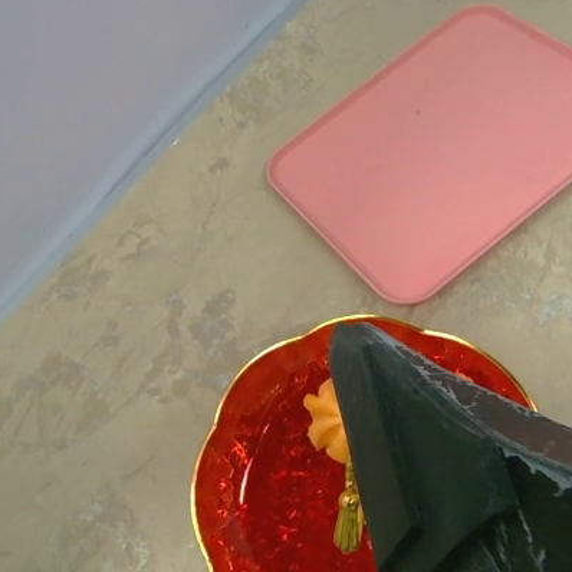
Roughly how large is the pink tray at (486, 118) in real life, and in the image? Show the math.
Actual size ≈ 30.7 cm
Edge pixels: (329, 244), (569, 49)
Size in pixels = √((569 − 329)² + (244 − 49)²) = 309 px
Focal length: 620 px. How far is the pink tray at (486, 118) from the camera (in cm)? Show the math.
Distance = focal length × actual size ÷ size in pixels = 620 × 30.7 ÷ 309 = 61.6 cm
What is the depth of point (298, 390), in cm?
30.1
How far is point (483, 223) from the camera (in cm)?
55.1
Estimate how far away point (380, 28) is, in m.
0.70
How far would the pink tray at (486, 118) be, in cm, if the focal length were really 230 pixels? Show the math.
Distance = focal length × actual size ÷ size in pixels = 230 × 30.7 ÷ 309 = 22.9 cm
